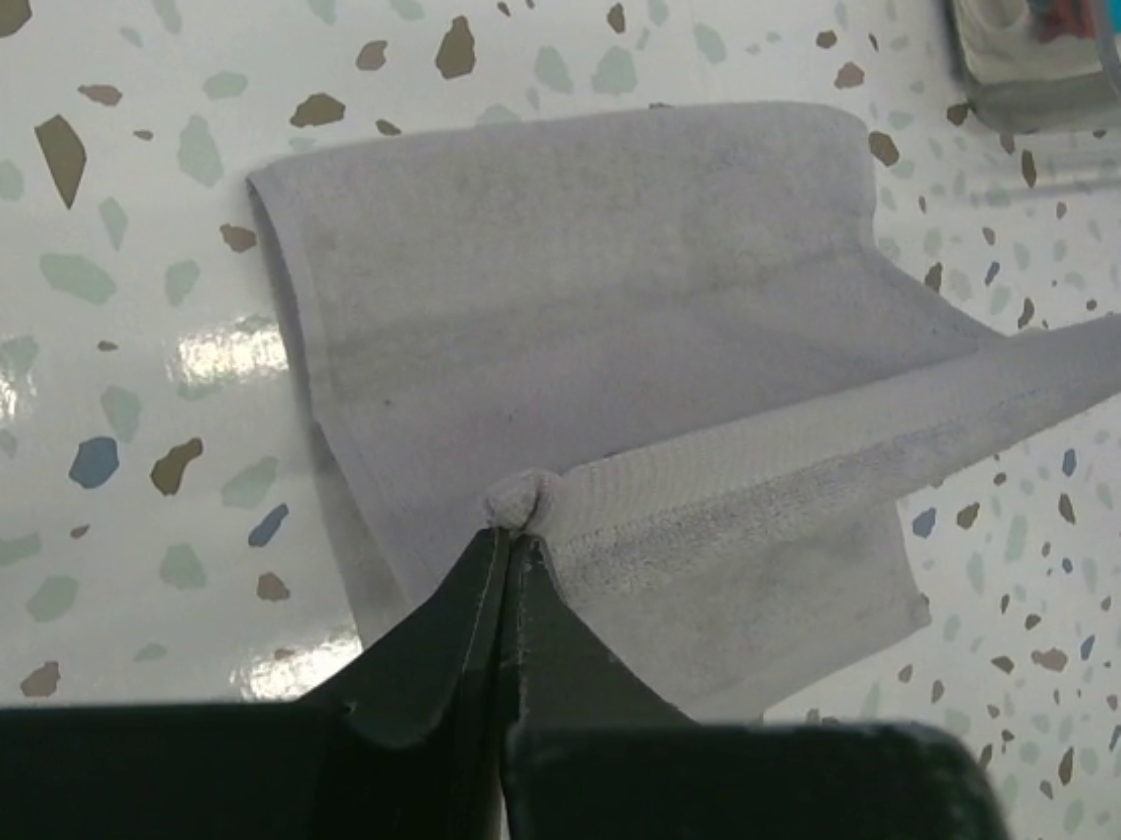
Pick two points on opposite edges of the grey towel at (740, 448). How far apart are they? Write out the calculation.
True size ≈ 25.3 cm
Edge pixels: (704, 110), (768, 702)
Apparent size = sqrt((768 - 704)^2 + (702 - 110)^2) = 595 px
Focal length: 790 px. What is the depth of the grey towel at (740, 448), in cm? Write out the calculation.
Depth = focal length * true size / apparent size = 790 * 25.3 / 595 = 33.6 cm
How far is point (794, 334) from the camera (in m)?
0.334
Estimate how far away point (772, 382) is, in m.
0.321
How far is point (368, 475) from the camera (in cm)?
26.4
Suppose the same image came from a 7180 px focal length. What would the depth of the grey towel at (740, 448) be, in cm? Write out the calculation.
Depth = focal length * true size / apparent size = 7180 * 25.3 / 595 = 305.3 cm
